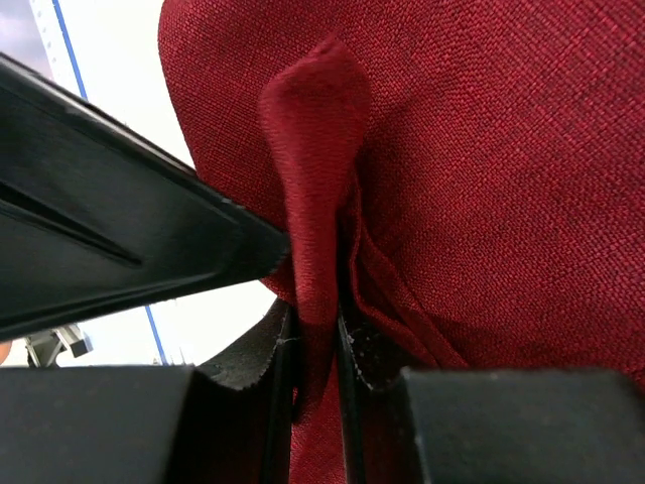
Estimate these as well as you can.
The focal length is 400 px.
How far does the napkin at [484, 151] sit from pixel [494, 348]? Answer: It comes to 5.2cm.
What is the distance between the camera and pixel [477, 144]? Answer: About 9.4cm from the camera.
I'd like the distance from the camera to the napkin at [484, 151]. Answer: 9.3cm, roughly.
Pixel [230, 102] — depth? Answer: Roughly 11.3cm.
